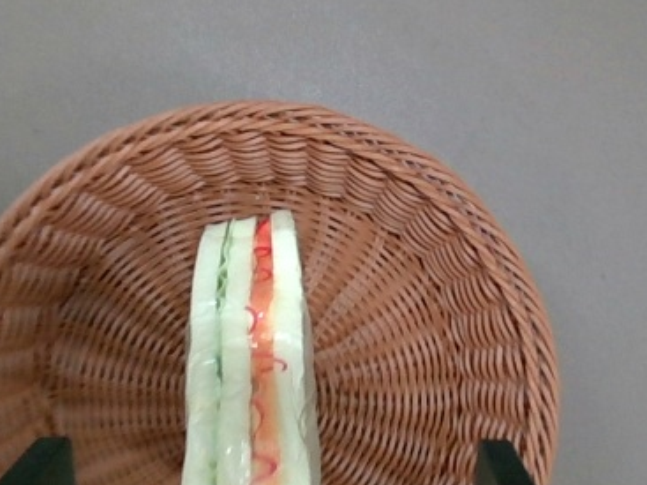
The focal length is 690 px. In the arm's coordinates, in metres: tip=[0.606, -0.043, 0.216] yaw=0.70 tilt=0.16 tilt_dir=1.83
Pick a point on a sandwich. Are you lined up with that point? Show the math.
Sandwich: at (254, 381)
Going straight down, the gripper lands at: (280, 356)
Gap right in the image ≈ -0.011 m
Gap up in the image ≈ -0.009 m
Image right, in the arm's axes = (cos(yaw), sin(yaw)) = (cos(0.70), sin(0.70)) = (0.765, 0.644)
Image up, in the arm's axes = (-sin(yaw), cos(yaw)) = (-0.644, 0.765)
Move = gap right × image right + gap up × image up = -0.011 × (0.765, 0.644) + (-0.009) × (-0.644, 0.765) = (-0.003, -0.014) m
New position = tip + move = (0.606, -0.043) + (-0.003, -0.014) = (0.603, -0.057) m
Length of the move = √((-0.003)² + (-0.014)²) = 0.014 m
Lined up (within 0.02 m)? 0.014 < 0.02, so yes
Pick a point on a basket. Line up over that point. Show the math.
Basket: at (469, 328)
Going straight down, the gripper lands at: (280, 356)
Gap right in the image ≈ 0.098 m
Gap up in the image ≈ -0.003 m
Image right, in the arm's axes = (cos(yaw), sin(yaw)) = (cos(0.70), sin(0.70)) = (0.765, 0.644)
Image up, in the arm's axes = (-sin(yaw), cos(yaw)) = (-0.644, 0.765)
Move = gap right × image right + gap up × image up = 0.098 × (0.765, 0.644) + (-0.003) × (-0.644, 0.765) = (0.077, 0.061) m
New position = tip + move = (0.606, -0.043) + (0.077, 0.061) = (0.683, 0.018) m
Length of the move = √(0.077² + 0.061²) = 0.098 m
Already lined up (within 0.02 m)? 0.098 ≥ 0.02, so no
